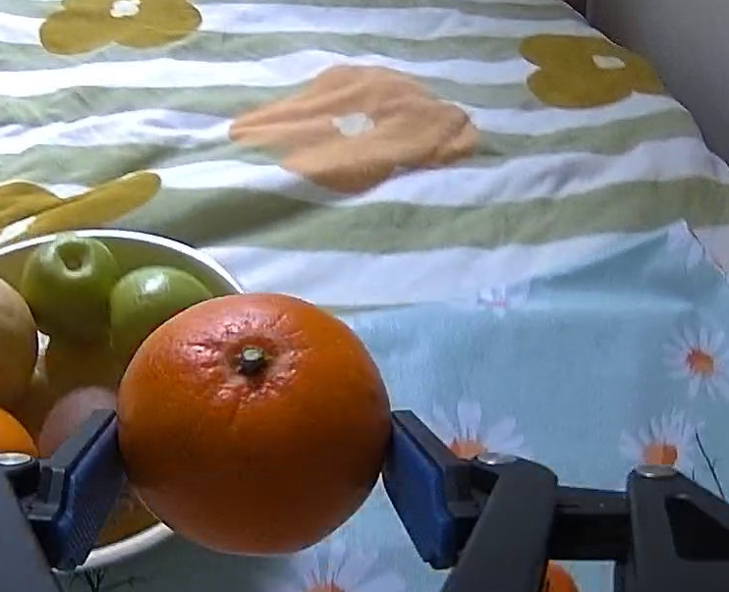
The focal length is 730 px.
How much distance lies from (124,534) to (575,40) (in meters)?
1.014

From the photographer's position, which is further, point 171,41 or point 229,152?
point 171,41

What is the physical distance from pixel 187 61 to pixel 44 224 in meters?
0.386

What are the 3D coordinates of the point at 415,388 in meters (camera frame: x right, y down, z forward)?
(0.025, 0.045, 0.359)

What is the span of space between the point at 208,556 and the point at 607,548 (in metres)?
0.229

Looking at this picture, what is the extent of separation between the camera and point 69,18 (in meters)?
1.016

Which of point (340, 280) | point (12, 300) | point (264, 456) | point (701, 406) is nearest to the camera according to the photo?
point (264, 456)

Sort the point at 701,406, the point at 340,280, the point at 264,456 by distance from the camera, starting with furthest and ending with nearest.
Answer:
the point at 340,280 → the point at 701,406 → the point at 264,456

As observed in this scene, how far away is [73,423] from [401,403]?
154mm

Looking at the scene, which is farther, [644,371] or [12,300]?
[644,371]

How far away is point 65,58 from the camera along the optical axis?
3.115ft

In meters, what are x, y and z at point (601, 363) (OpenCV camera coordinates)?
(0.127, 0.037, 0.375)

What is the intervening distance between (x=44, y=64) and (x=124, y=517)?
866 mm

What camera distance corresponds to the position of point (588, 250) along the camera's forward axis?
0.684 meters

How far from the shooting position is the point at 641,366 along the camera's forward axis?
37.4 centimetres

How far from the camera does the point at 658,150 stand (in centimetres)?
78.7

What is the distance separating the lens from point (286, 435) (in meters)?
0.116

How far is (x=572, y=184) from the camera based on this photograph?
0.764 m

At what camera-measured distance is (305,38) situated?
998 millimetres

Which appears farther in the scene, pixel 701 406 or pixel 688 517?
pixel 701 406

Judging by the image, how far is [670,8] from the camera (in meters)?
1.100

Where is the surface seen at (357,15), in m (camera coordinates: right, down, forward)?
(-0.003, -0.427, 1.061)

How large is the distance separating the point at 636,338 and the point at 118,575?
29.0 centimetres
